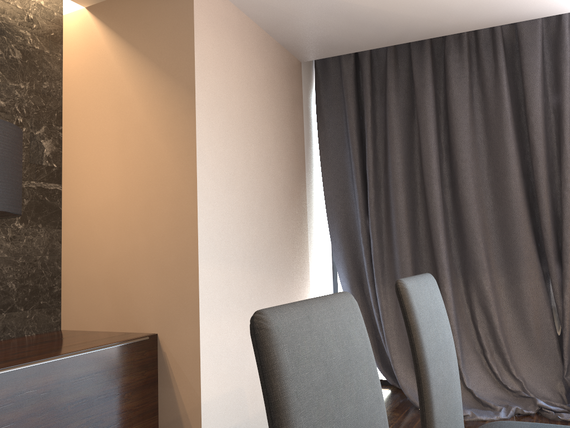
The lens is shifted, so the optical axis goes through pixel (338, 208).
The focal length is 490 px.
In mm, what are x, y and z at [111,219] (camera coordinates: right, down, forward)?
(-1213, 54, 2606)

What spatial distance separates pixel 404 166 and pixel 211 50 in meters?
1.64

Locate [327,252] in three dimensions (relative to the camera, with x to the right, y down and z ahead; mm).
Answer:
(-92, 348, 3966)

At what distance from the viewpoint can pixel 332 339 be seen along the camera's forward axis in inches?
33.9

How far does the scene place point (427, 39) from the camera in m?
3.62

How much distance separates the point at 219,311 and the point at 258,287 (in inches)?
16.4

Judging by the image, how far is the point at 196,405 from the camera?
7.53 feet

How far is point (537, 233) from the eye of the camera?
11.4 feet

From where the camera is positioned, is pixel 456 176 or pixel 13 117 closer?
pixel 13 117

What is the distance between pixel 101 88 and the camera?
8.86ft

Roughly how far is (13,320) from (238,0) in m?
2.08

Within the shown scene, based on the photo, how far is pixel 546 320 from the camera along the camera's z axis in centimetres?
333

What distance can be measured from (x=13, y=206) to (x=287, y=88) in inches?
77.1

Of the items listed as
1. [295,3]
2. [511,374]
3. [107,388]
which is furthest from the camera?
[511,374]

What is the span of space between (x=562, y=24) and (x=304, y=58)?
1811 millimetres

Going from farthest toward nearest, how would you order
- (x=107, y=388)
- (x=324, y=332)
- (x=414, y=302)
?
(x=107, y=388)
(x=414, y=302)
(x=324, y=332)

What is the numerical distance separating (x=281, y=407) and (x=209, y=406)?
187cm

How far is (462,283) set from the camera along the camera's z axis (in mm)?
3503

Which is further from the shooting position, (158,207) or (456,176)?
(456,176)

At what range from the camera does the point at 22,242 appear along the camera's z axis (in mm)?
2554

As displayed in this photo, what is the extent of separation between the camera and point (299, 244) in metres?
3.46

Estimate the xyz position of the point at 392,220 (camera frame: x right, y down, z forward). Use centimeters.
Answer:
(39, 8, 358)

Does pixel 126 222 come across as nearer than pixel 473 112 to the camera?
Yes
